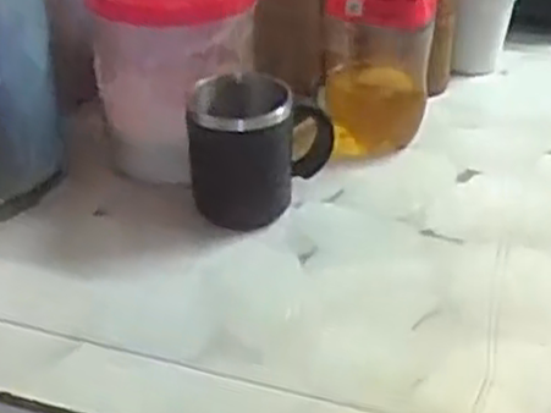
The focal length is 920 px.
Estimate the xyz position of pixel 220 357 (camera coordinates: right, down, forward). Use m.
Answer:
(-0.037, 0.104, 0.648)

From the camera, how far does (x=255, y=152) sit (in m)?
0.759

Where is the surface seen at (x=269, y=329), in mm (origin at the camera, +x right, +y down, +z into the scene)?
(-3, 87, 662)

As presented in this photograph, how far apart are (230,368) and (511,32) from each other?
574 mm

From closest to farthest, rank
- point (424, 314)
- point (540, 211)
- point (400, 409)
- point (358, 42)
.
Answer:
1. point (400, 409)
2. point (424, 314)
3. point (540, 211)
4. point (358, 42)

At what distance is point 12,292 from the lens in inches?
28.04

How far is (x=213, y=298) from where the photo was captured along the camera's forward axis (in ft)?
2.223

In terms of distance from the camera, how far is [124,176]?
824 millimetres

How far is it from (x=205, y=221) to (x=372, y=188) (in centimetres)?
14.5

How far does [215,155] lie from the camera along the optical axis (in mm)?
768

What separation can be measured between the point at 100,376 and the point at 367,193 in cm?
27.7

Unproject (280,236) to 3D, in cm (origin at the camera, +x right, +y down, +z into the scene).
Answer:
(0.5, 2.4, 75.8)

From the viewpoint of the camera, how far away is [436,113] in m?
0.907

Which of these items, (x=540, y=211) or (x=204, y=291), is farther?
(x=540, y=211)

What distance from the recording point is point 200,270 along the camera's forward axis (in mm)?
697

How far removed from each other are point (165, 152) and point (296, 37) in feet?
0.689

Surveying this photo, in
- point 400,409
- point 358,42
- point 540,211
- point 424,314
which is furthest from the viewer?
point 358,42

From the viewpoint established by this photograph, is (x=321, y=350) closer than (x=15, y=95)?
Yes

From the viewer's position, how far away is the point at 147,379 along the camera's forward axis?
2.078 ft

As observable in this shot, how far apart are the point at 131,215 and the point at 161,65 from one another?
13.0 cm

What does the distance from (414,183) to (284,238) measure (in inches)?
5.36

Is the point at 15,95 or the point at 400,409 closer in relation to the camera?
the point at 400,409

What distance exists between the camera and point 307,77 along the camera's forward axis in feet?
3.145
